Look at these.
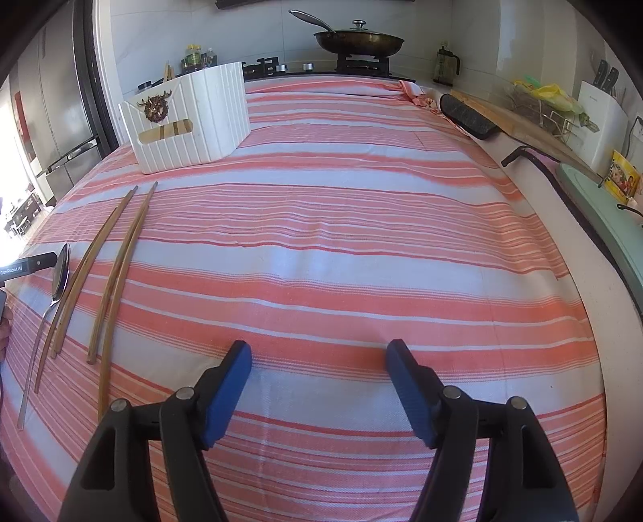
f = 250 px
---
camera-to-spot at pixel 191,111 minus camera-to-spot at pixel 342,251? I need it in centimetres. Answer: 4.7 cm
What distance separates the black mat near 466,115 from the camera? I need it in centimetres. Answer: 30.4 cm
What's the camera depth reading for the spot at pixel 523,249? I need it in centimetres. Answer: 15.5 cm
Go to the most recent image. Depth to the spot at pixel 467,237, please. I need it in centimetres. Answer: 16.9 cm
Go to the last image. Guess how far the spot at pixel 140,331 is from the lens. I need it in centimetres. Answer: 12.7 cm
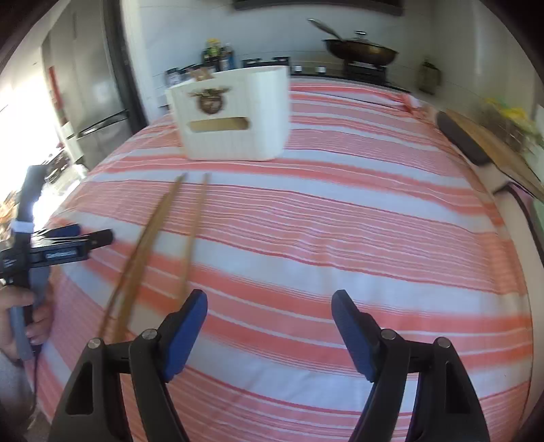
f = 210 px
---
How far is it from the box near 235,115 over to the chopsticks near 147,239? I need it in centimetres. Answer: 18.1 cm
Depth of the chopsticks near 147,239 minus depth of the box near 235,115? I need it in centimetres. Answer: -3.0 cm
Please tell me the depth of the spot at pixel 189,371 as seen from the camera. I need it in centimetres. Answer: 11.6 cm
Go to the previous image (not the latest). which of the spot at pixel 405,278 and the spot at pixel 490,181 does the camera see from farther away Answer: The spot at pixel 490,181
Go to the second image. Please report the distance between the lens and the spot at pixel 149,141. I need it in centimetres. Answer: 41.1 cm
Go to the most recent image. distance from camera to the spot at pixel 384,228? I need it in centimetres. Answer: 18.4 cm
